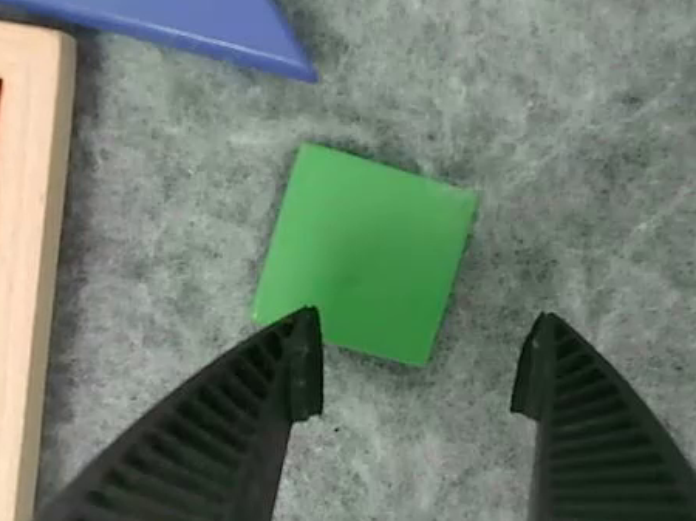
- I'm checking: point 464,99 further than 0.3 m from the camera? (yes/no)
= no
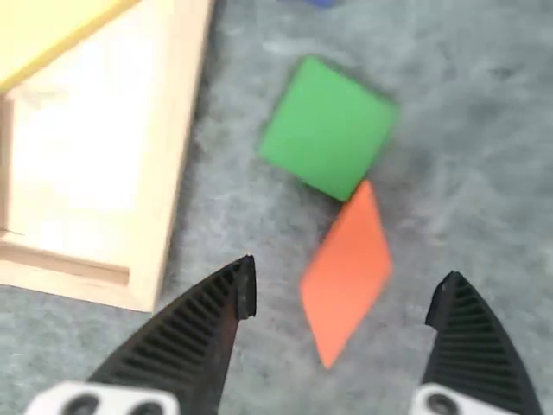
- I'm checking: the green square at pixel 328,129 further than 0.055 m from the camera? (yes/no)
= yes
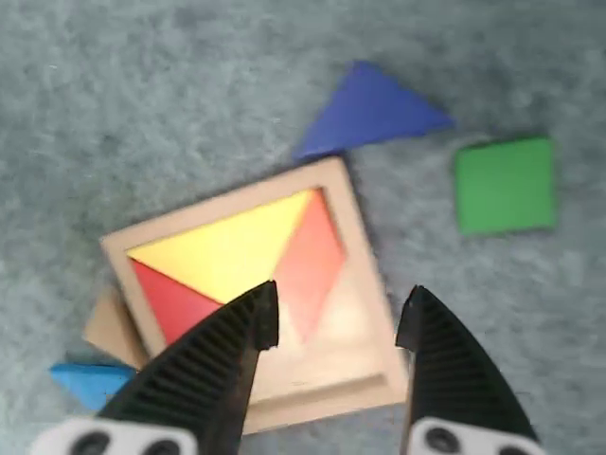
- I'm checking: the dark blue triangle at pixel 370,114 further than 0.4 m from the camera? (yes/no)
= no
